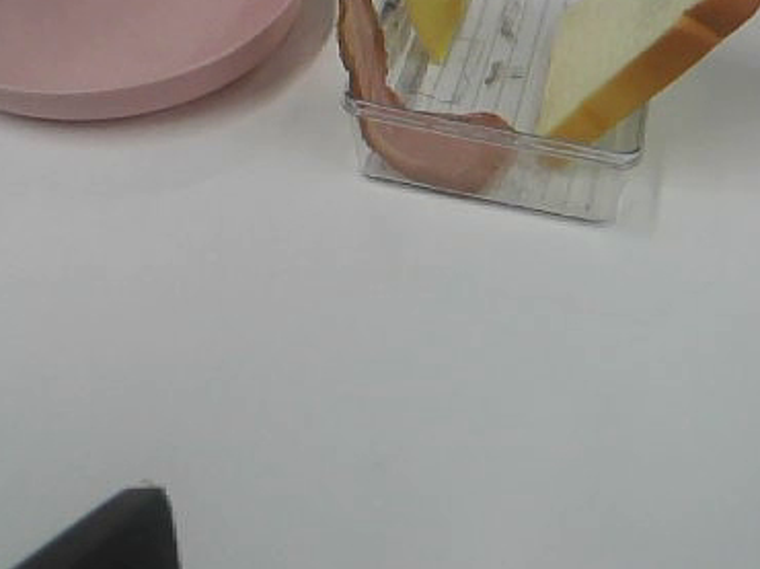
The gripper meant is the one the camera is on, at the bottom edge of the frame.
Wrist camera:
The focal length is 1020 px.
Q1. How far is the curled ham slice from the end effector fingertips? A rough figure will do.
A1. Looks like 36 cm.

